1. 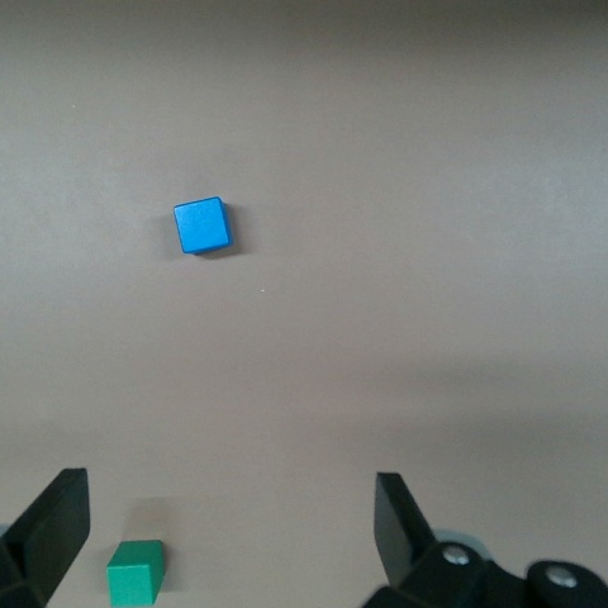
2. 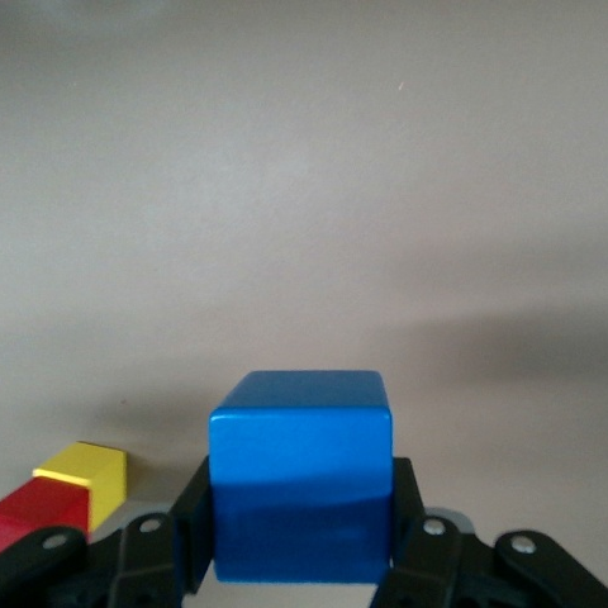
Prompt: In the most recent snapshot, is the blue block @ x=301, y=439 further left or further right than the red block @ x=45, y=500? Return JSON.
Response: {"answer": "right"}

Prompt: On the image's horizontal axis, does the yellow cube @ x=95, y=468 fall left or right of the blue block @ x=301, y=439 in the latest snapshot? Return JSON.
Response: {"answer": "left"}

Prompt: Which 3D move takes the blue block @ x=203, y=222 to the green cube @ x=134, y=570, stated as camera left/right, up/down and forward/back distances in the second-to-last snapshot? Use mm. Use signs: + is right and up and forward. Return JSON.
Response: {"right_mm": -86, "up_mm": -385, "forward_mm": 55}

